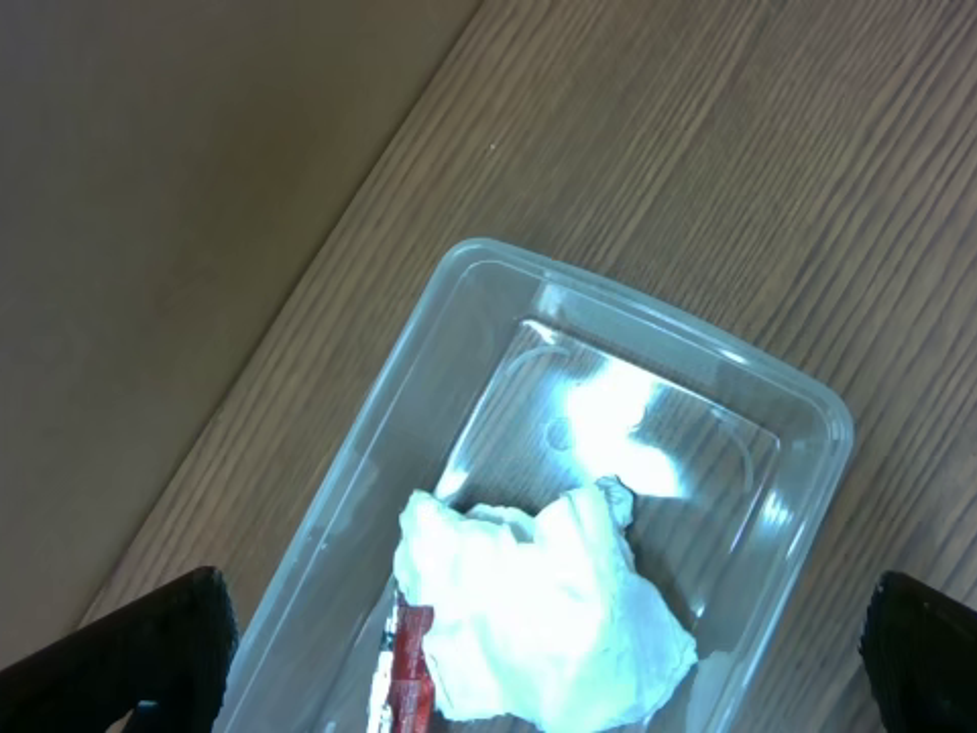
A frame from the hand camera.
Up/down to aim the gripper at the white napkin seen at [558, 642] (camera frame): down
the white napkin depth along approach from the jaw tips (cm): 15.8
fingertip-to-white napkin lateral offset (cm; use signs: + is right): 0.5
